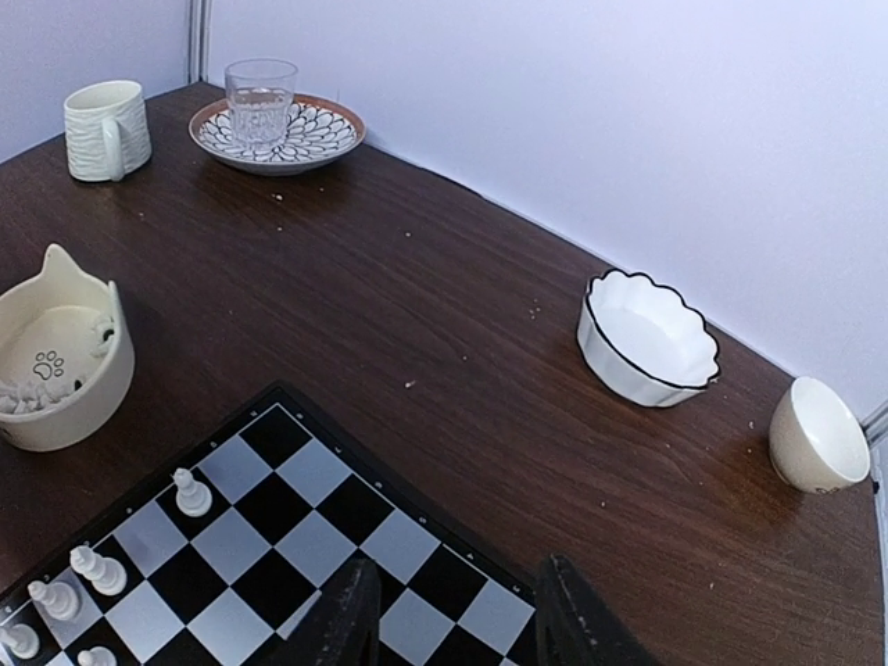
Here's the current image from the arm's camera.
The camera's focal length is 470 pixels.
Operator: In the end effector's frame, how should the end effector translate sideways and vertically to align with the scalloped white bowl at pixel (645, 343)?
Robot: It's 7.1 inches right and 3.6 inches down in the gripper's frame.
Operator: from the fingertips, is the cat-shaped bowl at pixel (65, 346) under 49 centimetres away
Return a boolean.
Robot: True
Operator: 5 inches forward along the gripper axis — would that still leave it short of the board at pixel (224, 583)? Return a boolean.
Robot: False
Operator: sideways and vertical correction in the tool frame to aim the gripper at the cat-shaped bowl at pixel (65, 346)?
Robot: The sideways and vertical offset from the gripper's axis to the cat-shaped bowl at pixel (65, 346) is 10.7 inches left and 1.0 inches down.
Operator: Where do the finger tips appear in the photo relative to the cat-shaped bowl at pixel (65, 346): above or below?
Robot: The finger tips appear below the cat-shaped bowl at pixel (65, 346) in the photo.
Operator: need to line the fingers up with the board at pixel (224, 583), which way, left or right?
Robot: Should be left.
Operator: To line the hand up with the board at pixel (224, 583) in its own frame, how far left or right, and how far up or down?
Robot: The sideways and vertical offset from the gripper's axis to the board at pixel (224, 583) is 4.5 inches left and 4.1 inches down.
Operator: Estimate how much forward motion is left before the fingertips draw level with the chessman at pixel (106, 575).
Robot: 1.5 inches forward.
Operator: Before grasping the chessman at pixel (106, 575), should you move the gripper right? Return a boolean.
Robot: False
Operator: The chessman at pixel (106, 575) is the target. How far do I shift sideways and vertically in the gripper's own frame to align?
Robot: To center the chessman at pixel (106, 575) on the tool axis, the gripper moves 6.5 inches left and 3.3 inches down.
